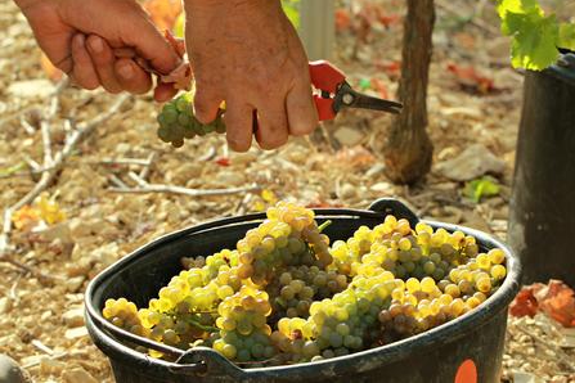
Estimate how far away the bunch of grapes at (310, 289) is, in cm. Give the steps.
Edges: (269, 298), (348, 283)
Physical span ≈ 13.6 cm
Span in pixels = √((348 − 269)² + (298 − 283)²) = 80 px
Focal length ≈ 1110 px
Distance = focal length × physical span ÷ span in pixels = 1110 × 13.6 ÷ 80 = 188.7 cm
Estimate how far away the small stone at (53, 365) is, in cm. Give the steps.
Edges: (39, 365), (63, 365)
Physical span ≈ 5.4 cm
Span in pixels = 63 − 39 = 24 px
Distance = focal length × physical span ÷ span in pixels = 1110 × 5.4 ÷ 24 = 249.8 cm
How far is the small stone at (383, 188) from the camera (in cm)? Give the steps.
Edges: (370, 186), (394, 190)
Physical span ≈ 7.4 cm
Span in pixels = √((394 − 370)² + (190 − 186)²) = 24 px
Distance = focal length × physical span ÷ span in pixels = 1110 × 7.4 ÷ 24 = 342.2 cm
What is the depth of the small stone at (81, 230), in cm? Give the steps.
Edges: (70, 228), (91, 228)
Physical span ≈ 6.2 cm
Span in pixels = 91 − 70 = 21 px
Distance = focal length × physical span ÷ span in pixels = 1110 × 6.2 ÷ 21 = 327.7 cm
